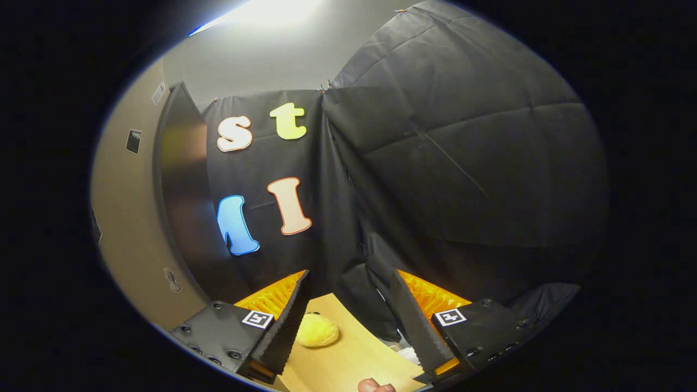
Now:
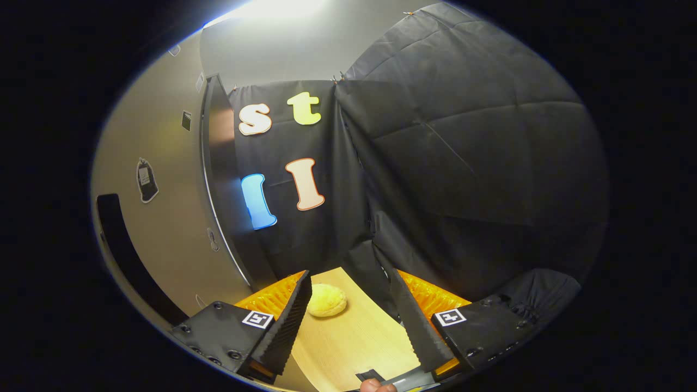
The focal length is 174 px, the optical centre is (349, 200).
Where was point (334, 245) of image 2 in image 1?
[324, 269]
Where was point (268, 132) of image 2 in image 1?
[248, 148]
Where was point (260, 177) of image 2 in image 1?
[239, 199]
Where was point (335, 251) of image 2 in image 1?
[325, 275]
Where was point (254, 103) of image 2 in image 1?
[234, 116]
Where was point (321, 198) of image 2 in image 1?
[308, 221]
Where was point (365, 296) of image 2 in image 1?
[358, 325]
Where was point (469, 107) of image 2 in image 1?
[478, 111]
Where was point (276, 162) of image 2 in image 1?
[257, 182]
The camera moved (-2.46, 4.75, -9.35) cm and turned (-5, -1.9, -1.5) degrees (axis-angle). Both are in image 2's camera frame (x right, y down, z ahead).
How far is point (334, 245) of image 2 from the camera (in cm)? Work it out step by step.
Match in image 1: (324, 269)
Lens distortion: too large to triangulate
Depth by eye ≈ 100.0 cm
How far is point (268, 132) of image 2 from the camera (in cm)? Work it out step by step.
Match in image 1: (248, 148)
Lens distortion: too large to triangulate
Depth by eye ≈ 75.3 cm
